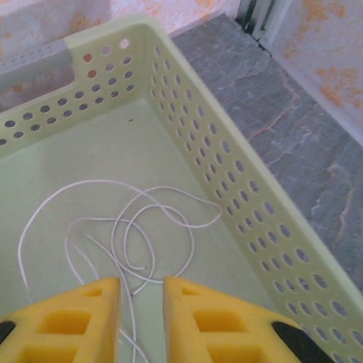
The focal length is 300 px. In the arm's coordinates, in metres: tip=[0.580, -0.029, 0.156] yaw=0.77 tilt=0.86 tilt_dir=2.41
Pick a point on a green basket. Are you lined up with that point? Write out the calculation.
Green basket: at (206, 151)
Where the gripper would land if lowered vertically: (156, 299)
Gap right in the picture: about 0.039 m
Gap up in the picture: about 0.095 m
Picture right, in the arm's axes = (cos(yaw), sin(yaw)) = (cos(0.77), sin(0.77)) = (0.718, 0.696)
Picture up, in the arm's axes = (-sin(yaw), cos(yaw)) = (-0.696, 0.718)
Move = gap right * picture right + gap up * picture up = 0.039 * (0.718, 0.696) + 0.095 * (-0.696, 0.718) = (-0.038, 0.095) m
Goal = tip + move = (0.580, -0.029) + (-0.038, 0.095) = (0.542, 0.066) m
Distance to move = sqrt((-0.038)^2 + 0.095^2) = 0.102 m
Lined up (within 0.02 m)? 0.102 >= 0.02, so no
